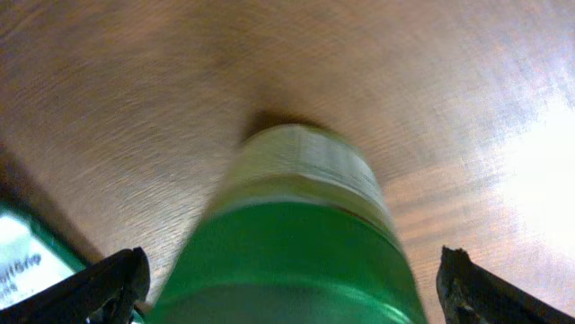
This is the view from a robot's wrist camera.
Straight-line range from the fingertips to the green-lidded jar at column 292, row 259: 3.4 cm.
